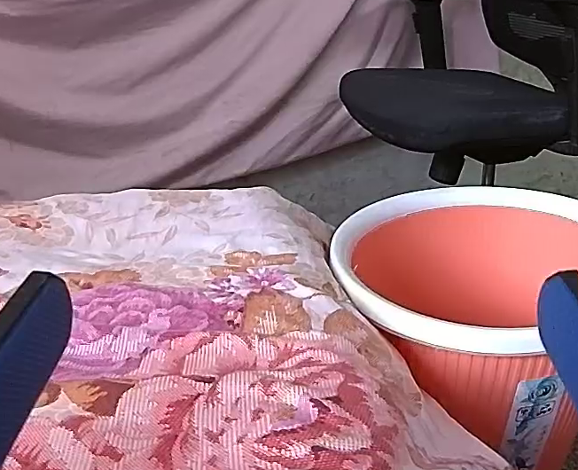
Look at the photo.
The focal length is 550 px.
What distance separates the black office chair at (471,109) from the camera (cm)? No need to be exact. Approx. 78 cm.
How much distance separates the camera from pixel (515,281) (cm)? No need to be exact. Approx. 54 cm.
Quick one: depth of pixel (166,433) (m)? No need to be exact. Approx. 0.22 m.
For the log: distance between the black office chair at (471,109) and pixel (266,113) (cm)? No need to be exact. Approx. 55 cm.
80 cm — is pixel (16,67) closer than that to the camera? No.
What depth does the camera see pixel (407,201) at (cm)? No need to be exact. Approx. 54 cm.
